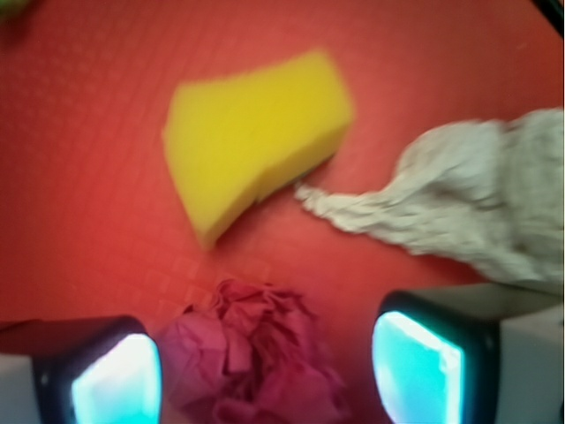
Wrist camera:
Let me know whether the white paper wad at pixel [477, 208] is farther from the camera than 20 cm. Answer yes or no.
no
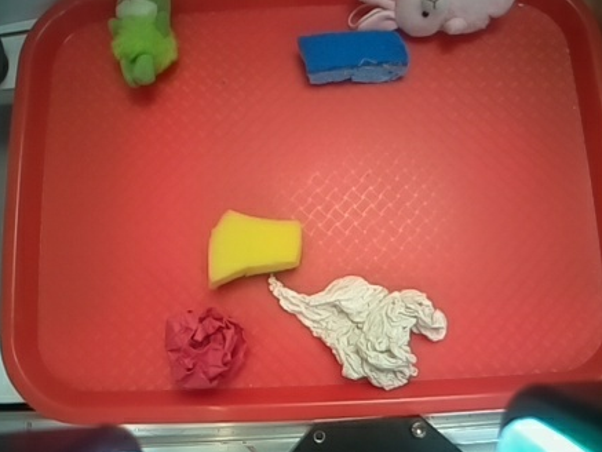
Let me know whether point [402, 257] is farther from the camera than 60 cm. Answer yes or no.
no
